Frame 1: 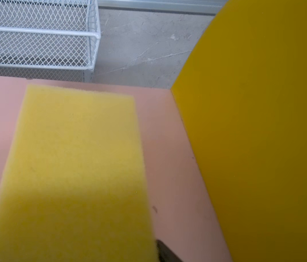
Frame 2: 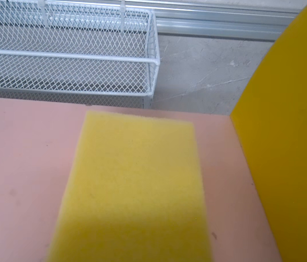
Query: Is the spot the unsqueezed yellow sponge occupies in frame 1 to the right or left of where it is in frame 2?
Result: Left
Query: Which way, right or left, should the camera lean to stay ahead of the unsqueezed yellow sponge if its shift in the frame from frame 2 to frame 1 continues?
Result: Left
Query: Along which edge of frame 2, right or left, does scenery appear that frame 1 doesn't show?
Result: Left
